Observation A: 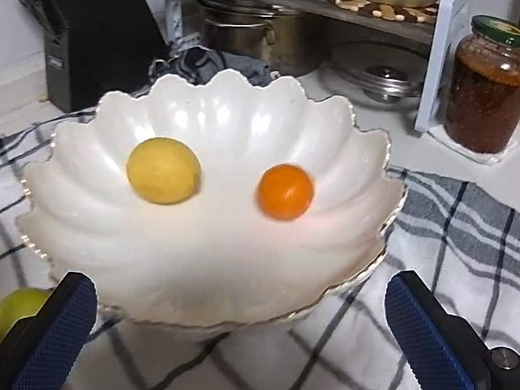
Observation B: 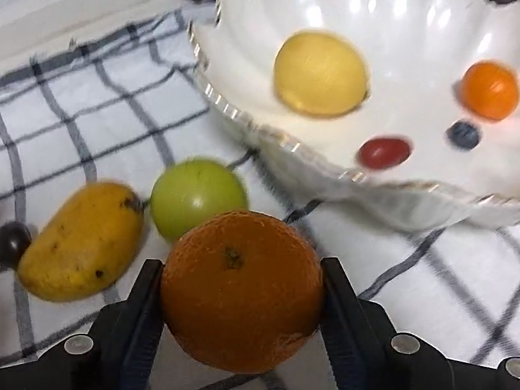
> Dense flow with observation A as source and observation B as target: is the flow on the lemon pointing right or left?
Right
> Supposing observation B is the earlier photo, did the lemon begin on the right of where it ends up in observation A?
Yes
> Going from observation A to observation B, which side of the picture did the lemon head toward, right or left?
Right
